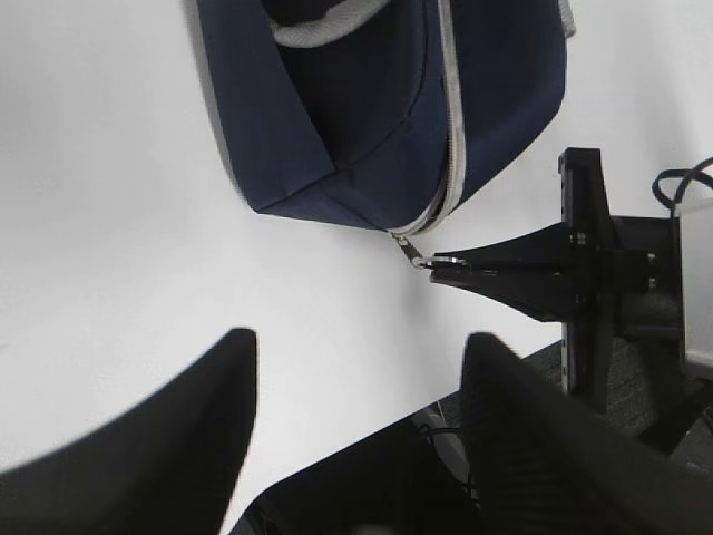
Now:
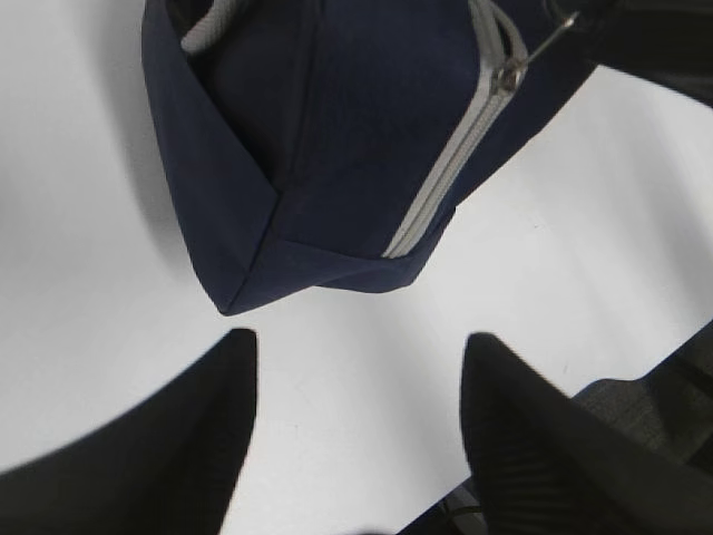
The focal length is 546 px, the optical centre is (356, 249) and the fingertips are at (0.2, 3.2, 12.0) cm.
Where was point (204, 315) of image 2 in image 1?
[234, 210]
